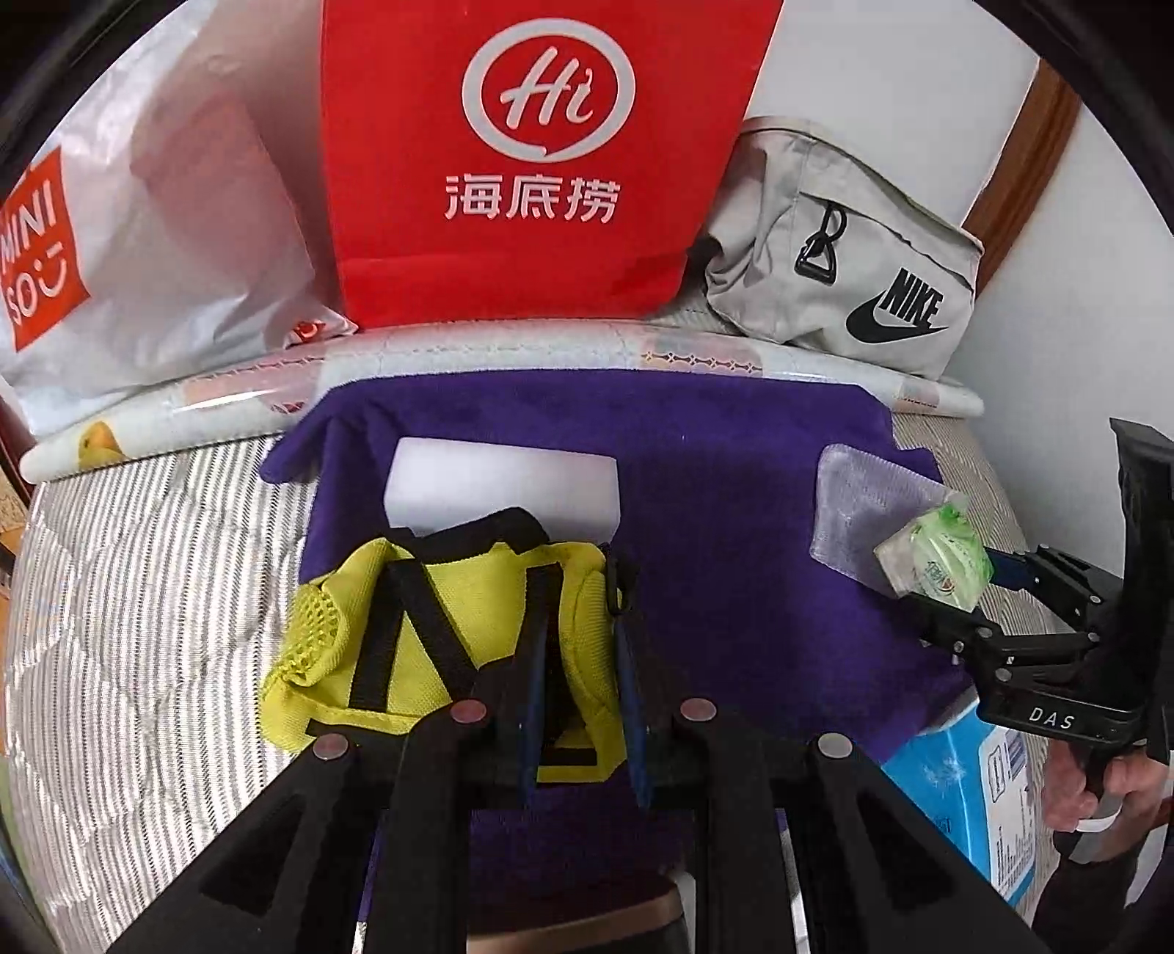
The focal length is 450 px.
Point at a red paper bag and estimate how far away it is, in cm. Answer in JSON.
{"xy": [536, 147], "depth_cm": 17.4}
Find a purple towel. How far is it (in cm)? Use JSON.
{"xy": [734, 470], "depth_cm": 24.4}
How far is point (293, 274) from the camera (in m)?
0.197
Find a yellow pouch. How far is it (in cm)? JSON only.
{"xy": [456, 632], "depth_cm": 11.6}
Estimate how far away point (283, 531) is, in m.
0.178
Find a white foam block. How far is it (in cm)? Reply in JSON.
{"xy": [507, 489], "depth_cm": 14.9}
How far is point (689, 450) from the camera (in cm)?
24.2
